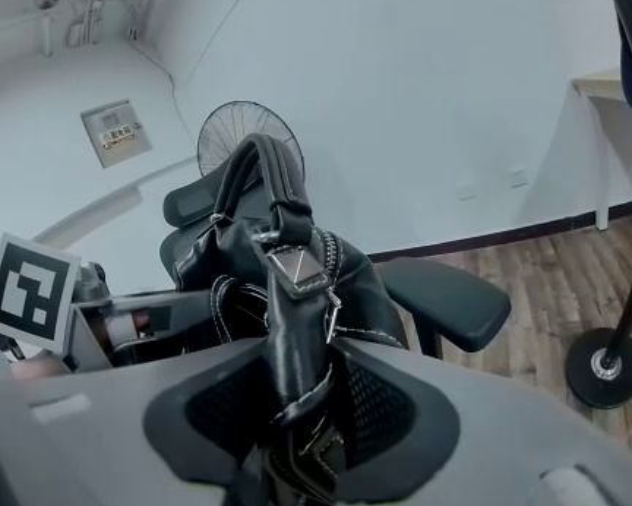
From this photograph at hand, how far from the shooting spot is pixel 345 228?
1.536 meters

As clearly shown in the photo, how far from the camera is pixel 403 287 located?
283mm

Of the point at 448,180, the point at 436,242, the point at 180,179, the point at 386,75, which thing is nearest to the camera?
the point at 386,75

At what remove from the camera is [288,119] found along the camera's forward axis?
1.236 meters

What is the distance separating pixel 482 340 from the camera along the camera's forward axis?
163 mm

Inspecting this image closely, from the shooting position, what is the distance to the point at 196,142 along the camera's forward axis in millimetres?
1730

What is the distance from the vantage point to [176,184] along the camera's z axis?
159.2cm

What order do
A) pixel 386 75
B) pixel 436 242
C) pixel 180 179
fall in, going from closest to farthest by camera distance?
pixel 386 75
pixel 436 242
pixel 180 179

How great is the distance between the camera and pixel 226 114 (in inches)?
39.79

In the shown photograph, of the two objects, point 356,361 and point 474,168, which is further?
point 474,168

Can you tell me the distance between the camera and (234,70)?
117.0cm

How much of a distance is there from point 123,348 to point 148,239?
1.787 metres

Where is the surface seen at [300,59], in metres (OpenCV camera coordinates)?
(-0.075, -1.084, 0.968)

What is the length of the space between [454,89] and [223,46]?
59.04 inches

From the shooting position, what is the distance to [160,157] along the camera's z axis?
147.5 cm

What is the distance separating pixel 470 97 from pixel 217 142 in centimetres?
131.6

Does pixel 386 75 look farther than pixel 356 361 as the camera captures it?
Yes

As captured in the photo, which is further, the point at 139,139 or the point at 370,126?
the point at 139,139

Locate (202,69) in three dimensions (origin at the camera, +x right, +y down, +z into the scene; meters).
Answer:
(-0.881, -1.429, 1.259)

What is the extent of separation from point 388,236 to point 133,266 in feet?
6.157

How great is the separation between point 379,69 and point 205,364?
4.142 ft

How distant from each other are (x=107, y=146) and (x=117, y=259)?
89.2cm

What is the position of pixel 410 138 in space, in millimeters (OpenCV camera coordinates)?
(490, -579, 996)
